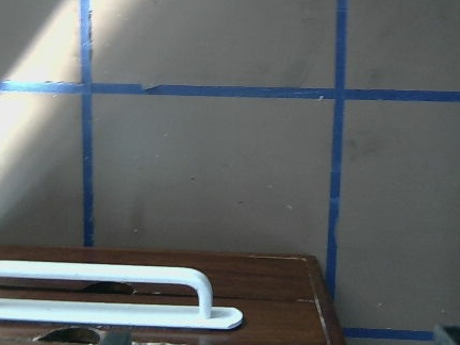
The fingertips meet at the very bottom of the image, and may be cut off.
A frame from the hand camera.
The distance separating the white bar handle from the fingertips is 17.4 centimetres.
